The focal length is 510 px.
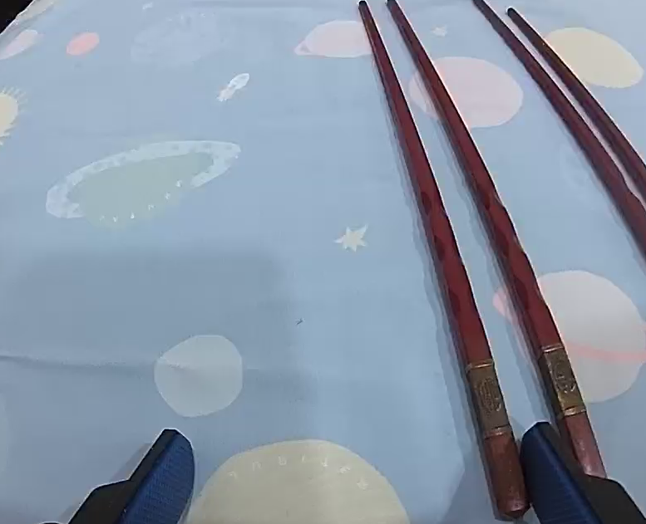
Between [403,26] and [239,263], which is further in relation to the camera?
[403,26]

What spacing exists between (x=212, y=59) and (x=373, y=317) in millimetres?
150

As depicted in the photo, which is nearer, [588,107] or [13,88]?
[588,107]

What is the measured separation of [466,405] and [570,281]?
5.2 centimetres

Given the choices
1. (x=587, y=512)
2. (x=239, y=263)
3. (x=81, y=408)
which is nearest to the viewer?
(x=587, y=512)

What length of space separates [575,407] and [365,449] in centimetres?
5.5

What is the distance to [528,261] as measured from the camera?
14.2 cm

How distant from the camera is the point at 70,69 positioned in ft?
0.76

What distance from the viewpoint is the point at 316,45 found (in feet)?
0.72

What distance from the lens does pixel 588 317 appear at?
0.13 meters

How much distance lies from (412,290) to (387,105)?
3.33 inches

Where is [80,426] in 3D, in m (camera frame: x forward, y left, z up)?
(0.124, 0.067, -0.044)

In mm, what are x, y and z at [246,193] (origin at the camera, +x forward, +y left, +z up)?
(168, 25, 23)

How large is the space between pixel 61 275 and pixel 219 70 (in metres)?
0.11

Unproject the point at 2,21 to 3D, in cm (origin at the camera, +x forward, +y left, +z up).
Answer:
(30.8, 25.0, 19.0)

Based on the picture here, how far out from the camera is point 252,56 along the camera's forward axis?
0.22 metres

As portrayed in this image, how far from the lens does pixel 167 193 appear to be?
17.1cm

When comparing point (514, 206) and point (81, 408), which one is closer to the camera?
point (81, 408)

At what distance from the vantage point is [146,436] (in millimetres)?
122

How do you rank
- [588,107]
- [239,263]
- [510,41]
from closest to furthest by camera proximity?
1. [239,263]
2. [588,107]
3. [510,41]

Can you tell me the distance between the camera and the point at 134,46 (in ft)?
0.77

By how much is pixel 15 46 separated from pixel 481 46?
0.27m

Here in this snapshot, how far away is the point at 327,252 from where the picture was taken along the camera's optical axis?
0.497 ft
